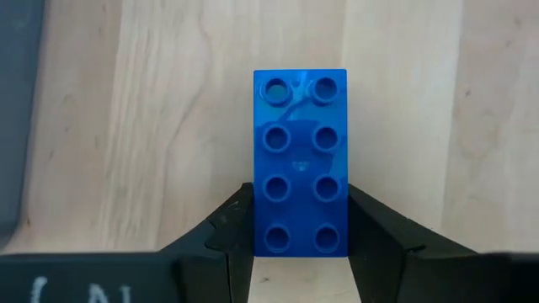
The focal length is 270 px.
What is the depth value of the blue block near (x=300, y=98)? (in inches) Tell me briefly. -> The range from the camera to the blue block near (x=300, y=98) is 3.5in.
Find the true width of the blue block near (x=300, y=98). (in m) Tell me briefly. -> To grasp the blue block near (x=300, y=98), the gripper must open about 0.030m.
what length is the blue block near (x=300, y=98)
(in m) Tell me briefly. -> Along its longest axis, the blue block near (x=300, y=98) measures 0.060m.
